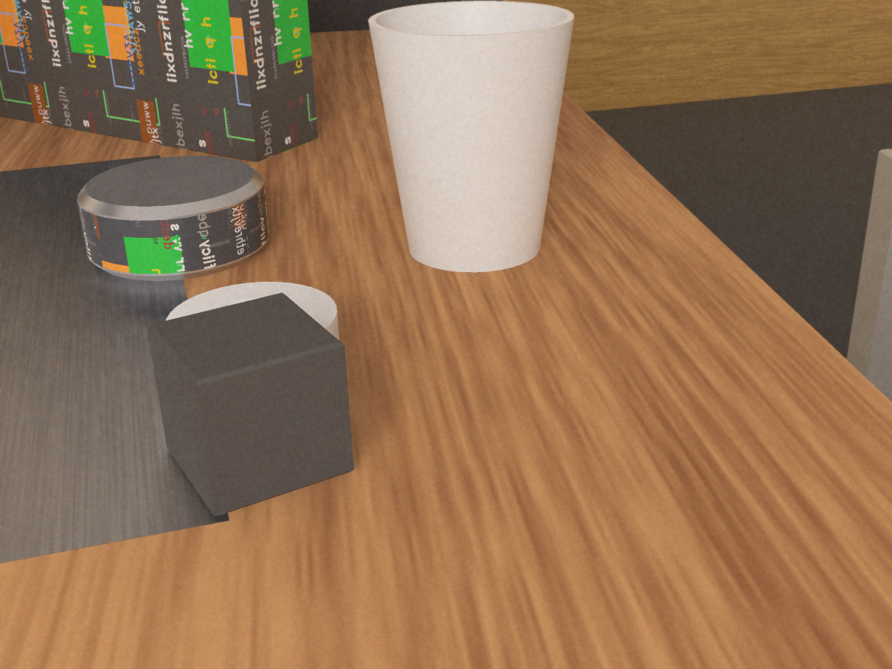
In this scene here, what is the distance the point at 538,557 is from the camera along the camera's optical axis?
29.5 cm

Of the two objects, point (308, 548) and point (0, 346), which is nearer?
point (308, 548)

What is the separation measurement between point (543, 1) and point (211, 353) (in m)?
3.857

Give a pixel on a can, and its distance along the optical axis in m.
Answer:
[174, 217], 0.464 m

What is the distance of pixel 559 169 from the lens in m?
0.616

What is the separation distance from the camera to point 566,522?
309 mm

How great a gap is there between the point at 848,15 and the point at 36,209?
4307mm

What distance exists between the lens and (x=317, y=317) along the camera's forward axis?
1.294ft

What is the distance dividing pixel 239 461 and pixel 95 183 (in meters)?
0.236

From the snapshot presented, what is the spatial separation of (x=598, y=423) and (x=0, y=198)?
0.394 meters

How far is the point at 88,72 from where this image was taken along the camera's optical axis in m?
0.693

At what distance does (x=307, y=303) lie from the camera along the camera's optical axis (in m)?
0.406

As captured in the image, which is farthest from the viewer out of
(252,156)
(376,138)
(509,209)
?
(376,138)

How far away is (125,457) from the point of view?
0.347 meters

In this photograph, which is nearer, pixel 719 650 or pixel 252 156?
pixel 719 650

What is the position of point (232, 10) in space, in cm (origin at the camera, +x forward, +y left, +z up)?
(60.7, 12.1, 18.4)

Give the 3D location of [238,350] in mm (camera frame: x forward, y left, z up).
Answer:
(312, 60, -5)

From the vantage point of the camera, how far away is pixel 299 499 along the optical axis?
12.73 inches
